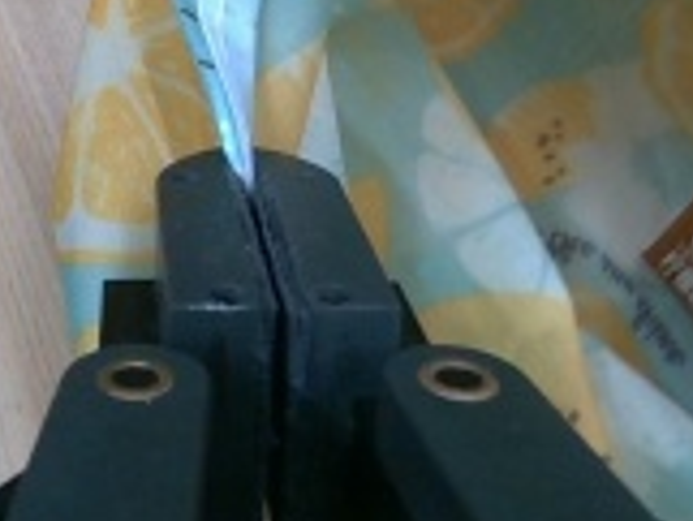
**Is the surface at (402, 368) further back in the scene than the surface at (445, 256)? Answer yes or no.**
no

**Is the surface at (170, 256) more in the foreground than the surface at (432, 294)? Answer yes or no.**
yes

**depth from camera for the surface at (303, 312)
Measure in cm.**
8.0 cm

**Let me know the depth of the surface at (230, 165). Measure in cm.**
10.7 cm

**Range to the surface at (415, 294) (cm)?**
11.5 cm

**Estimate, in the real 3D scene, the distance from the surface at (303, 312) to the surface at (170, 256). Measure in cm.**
1.4 cm

